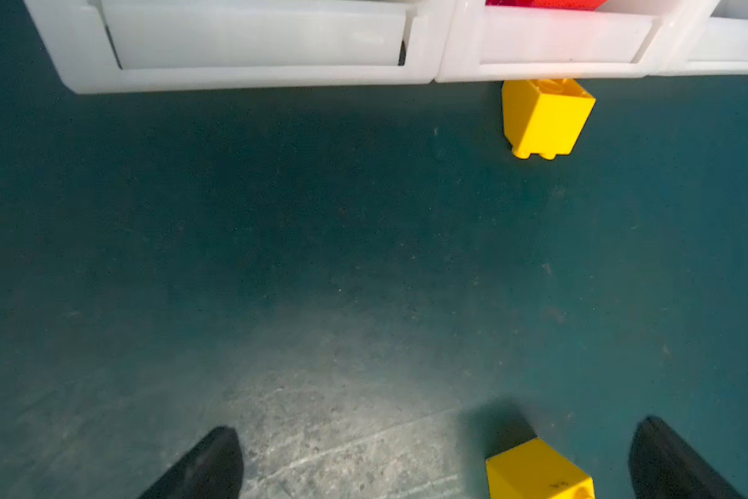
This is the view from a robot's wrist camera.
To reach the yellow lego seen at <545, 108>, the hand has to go right.
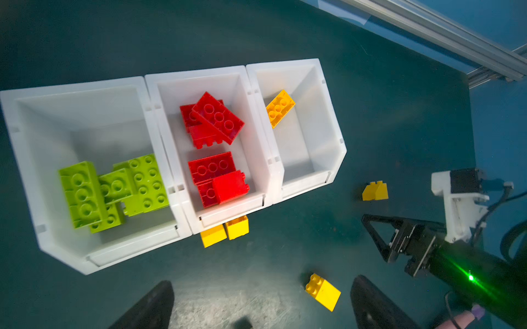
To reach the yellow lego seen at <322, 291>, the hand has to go right.
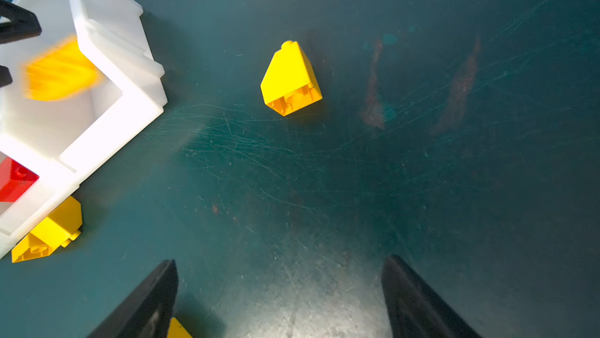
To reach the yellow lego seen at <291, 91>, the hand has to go right.
